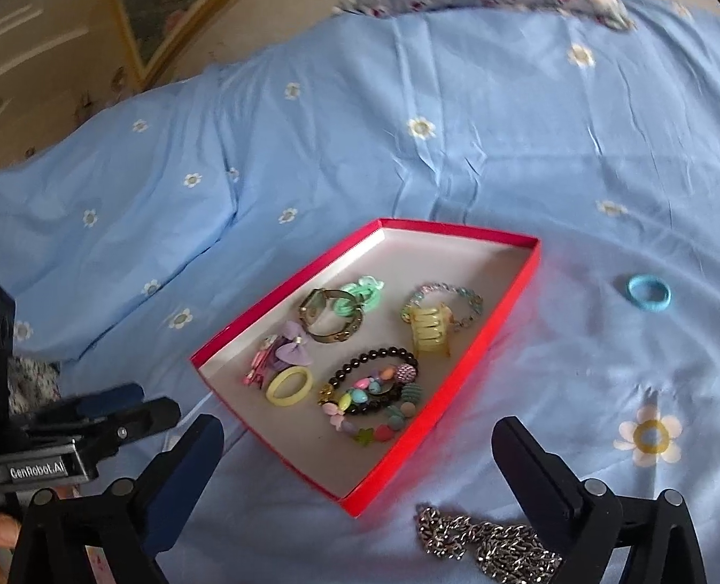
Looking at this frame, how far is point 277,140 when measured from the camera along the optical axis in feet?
2.259

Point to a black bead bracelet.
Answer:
(376, 359)

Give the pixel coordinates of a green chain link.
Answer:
(357, 292)

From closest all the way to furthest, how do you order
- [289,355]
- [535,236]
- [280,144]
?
[289,355]
[535,236]
[280,144]

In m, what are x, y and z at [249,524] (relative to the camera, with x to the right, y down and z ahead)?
(-0.065, 0.134, 0.148)

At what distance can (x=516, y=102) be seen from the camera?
1.377 ft

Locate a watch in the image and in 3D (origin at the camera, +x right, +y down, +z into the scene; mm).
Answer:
[329, 320], at (-28, 26, 304)

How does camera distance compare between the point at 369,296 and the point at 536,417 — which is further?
the point at 369,296

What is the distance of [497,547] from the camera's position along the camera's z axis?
0.336 ft

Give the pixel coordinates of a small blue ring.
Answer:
(649, 292)

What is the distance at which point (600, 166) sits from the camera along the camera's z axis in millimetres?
349

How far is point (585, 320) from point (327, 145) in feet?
1.844

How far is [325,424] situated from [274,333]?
0.129 metres

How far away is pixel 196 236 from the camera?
0.727 m

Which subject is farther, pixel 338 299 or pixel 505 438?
pixel 338 299

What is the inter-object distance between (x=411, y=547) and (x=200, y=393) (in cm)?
23.3

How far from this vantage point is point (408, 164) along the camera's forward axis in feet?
1.722

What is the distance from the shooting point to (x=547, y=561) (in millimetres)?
86

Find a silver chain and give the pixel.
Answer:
(490, 547)

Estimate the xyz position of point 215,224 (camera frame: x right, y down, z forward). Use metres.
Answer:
(-0.363, -0.177, 0.763)

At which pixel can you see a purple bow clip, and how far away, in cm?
(290,349), 26.5 cm

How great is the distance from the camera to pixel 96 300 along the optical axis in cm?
55.1

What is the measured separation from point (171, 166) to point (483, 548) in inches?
38.55
